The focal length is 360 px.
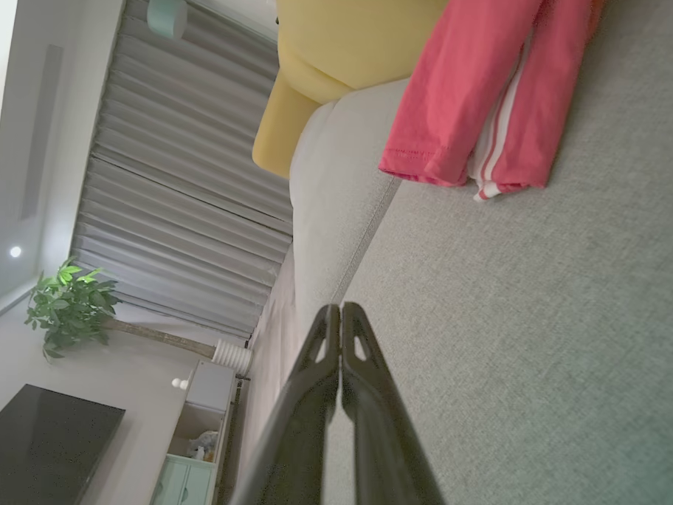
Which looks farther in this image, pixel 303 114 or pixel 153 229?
pixel 153 229

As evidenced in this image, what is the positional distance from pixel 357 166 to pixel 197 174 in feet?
10.661

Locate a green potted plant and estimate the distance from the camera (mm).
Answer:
(68, 308), 2958 mm

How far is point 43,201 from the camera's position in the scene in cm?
340.5

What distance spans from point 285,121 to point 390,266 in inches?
101.24

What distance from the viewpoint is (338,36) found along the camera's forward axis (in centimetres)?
87.4

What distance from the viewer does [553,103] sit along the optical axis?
7.29 inches

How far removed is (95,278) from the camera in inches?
126.29

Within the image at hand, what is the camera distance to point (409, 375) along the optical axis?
22.6 centimetres

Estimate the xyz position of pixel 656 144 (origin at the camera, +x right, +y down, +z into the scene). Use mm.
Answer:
(126, -43, 143)

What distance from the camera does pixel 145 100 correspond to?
130.30 inches

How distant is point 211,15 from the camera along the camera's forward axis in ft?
10.376

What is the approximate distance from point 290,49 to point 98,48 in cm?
249.9

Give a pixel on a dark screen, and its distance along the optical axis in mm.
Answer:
(26, 449), 2048 mm

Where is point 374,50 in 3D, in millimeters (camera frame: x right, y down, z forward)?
(82, -433, 819)

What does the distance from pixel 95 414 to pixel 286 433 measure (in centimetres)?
314.4

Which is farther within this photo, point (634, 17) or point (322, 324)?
point (634, 17)

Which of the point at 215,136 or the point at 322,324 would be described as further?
the point at 215,136

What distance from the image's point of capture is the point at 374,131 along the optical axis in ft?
2.245
